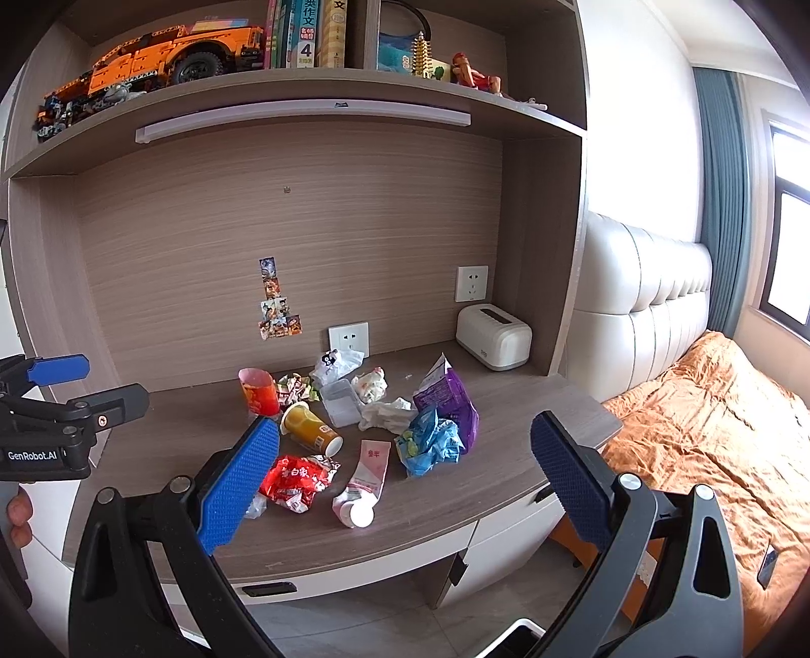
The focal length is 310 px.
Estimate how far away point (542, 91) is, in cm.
45.3
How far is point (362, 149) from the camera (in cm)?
50.6
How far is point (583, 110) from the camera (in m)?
0.390
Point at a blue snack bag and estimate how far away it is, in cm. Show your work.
Pixel: (429, 442)
Endpoints: (397, 451), (458, 428)
Size in pixels = sqrt((458 - 397)**2 + (451 - 428)**2) = 65 px
Real size ~ 8.7 cm
Distance from the camera = focal length * real size / size in pixels = 310 * 8.7 / 65 = 41.5 cm
